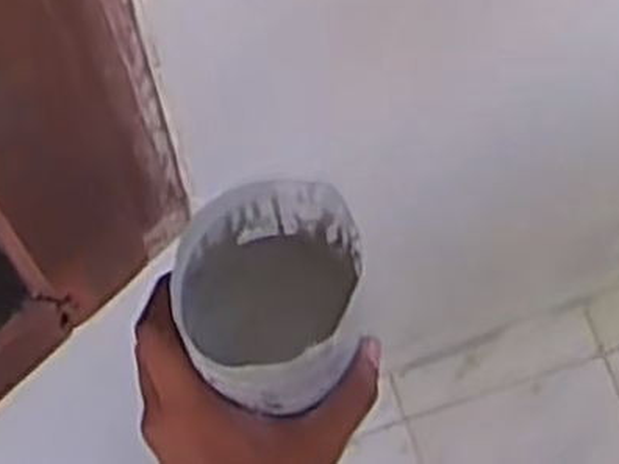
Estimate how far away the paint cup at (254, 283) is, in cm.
54.1
